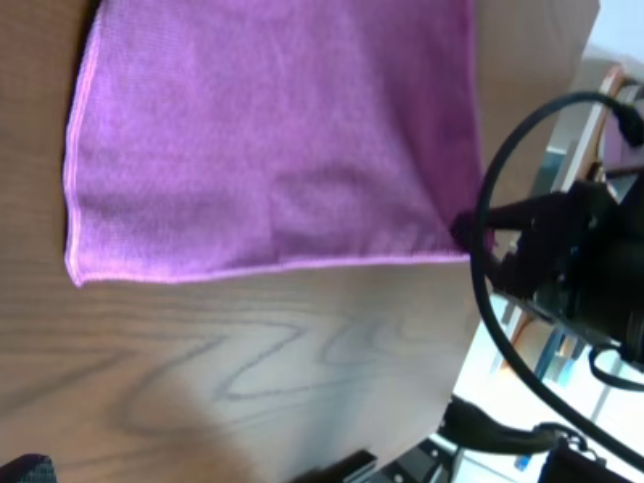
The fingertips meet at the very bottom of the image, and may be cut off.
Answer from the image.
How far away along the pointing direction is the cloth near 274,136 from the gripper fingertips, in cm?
28.8cm
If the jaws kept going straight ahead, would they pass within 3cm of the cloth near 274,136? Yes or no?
yes
